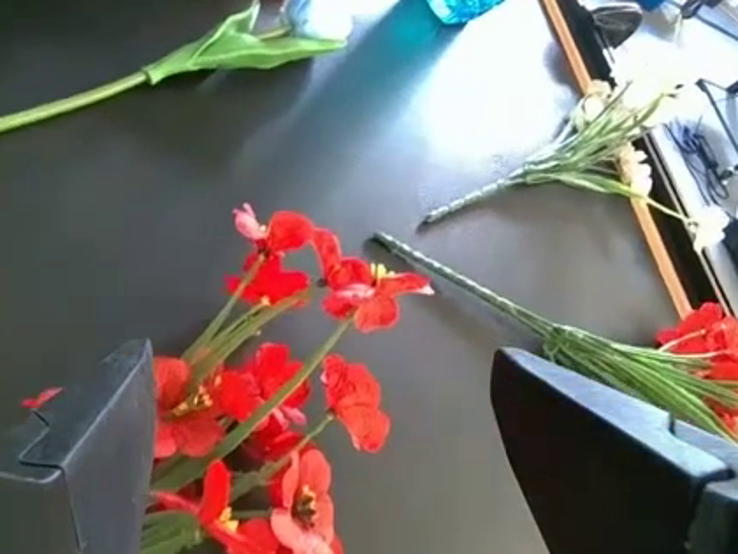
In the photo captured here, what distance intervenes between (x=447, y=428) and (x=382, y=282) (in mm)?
117

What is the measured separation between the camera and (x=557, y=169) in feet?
1.402

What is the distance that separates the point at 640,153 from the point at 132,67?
1.324 feet

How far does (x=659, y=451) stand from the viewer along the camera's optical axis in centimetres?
7.3

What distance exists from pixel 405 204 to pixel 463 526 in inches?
6.64

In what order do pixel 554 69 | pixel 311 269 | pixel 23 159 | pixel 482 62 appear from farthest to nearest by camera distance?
pixel 554 69, pixel 482 62, pixel 311 269, pixel 23 159

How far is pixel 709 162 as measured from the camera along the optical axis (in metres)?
3.300

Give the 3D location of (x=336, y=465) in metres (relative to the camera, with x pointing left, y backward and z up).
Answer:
(0.014, -0.234, -0.077)

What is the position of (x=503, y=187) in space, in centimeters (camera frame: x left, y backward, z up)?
(-8.7, -38.9, 5.9)

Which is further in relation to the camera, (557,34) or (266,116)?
(557,34)

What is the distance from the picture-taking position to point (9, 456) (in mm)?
59

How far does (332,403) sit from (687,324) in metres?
0.299

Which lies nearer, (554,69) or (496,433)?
(496,433)

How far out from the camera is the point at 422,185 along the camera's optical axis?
1.134ft

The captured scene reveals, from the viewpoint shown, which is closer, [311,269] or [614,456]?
[614,456]

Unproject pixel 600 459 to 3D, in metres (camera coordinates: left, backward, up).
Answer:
(-0.032, -0.083, -0.025)

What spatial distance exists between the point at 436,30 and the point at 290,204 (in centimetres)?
23.5

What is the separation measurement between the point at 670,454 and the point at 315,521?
5.10 inches

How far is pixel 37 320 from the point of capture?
0.623 ft

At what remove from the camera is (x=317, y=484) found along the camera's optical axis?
7.20 inches

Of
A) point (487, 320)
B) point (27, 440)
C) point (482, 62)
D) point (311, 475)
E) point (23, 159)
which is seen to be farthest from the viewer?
point (482, 62)

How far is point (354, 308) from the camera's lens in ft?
0.629

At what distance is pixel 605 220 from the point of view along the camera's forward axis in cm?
44.7
